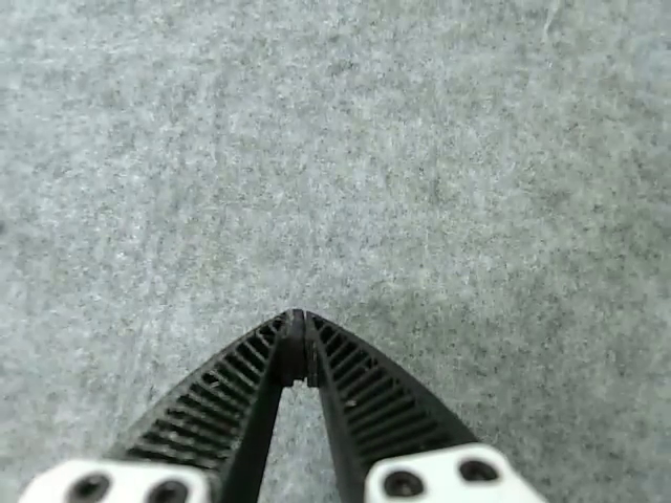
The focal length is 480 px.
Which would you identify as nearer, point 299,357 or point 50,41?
point 299,357

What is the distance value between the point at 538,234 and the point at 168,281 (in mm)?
124

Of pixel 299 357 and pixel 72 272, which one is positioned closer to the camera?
pixel 299 357

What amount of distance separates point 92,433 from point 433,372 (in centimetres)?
11.2

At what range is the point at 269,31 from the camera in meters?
0.185

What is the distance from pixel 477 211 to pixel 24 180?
171 millimetres

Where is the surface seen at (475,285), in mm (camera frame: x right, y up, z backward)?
(48, -12, -149)

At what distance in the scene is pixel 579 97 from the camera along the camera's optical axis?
0.158 meters

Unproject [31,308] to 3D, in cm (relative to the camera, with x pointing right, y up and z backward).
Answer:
(-10.5, -2.3, -17.4)

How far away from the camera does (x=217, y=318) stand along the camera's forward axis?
160mm

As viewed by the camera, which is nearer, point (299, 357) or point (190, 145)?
point (299, 357)

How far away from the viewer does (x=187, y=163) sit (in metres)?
0.177

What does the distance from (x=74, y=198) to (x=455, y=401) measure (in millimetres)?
154

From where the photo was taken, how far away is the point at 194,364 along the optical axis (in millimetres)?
157

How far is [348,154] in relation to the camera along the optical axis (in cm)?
16.7

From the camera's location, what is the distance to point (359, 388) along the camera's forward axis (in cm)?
9.7

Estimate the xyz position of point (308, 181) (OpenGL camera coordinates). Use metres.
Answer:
(-0.005, 0.023, -0.167)

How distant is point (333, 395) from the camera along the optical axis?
0.096 m

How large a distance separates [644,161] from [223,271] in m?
0.140

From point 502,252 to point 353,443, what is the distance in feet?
0.297

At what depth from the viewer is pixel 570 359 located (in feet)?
0.457
